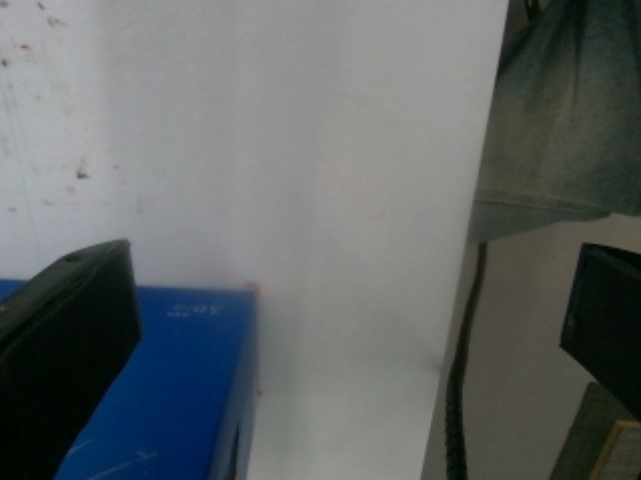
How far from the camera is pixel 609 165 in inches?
15.18

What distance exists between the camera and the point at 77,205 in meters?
0.285

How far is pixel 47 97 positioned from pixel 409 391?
1.071ft

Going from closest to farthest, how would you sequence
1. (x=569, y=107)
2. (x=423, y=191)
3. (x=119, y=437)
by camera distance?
1. (x=119, y=437)
2. (x=423, y=191)
3. (x=569, y=107)

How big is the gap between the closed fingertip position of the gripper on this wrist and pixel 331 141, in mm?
173

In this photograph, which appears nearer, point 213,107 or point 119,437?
point 119,437

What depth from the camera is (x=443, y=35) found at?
25.1 cm

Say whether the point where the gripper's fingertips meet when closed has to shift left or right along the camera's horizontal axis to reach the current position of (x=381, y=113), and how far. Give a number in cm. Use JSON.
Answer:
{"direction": "right", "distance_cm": 3.1}

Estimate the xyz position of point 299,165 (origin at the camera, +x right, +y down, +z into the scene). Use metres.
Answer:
(-0.014, -0.048, 0.277)

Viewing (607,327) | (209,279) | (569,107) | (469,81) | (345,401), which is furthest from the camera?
(569,107)

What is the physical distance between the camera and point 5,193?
281 millimetres

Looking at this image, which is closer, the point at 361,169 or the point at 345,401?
the point at 361,169

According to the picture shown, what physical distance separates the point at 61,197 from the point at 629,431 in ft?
4.629

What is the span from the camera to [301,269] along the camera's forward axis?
0.304 meters

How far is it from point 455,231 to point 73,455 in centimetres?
24.6

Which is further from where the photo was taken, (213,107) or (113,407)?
(213,107)

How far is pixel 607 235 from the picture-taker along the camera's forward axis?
3.294 ft

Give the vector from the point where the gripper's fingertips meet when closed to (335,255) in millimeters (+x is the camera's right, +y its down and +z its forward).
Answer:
(4, 3, 187)

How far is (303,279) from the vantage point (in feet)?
1.009

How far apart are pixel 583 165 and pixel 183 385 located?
0.372 m

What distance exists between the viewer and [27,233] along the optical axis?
292mm

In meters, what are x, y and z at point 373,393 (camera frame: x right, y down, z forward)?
(0.042, 0.121, 0.345)

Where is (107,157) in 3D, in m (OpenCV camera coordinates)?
(-0.137, -0.053, 0.273)

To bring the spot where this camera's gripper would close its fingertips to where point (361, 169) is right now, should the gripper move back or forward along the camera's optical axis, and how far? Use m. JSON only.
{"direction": "forward", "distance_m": 0.165}

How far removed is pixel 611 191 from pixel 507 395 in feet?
2.958

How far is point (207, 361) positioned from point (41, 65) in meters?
0.201

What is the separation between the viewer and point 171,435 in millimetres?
187
